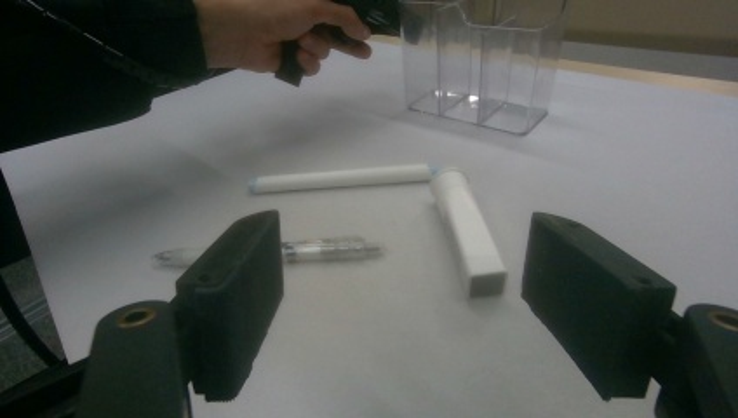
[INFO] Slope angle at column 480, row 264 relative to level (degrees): 5
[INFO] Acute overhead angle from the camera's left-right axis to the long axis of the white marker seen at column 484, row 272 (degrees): 85
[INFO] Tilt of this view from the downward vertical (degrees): 52
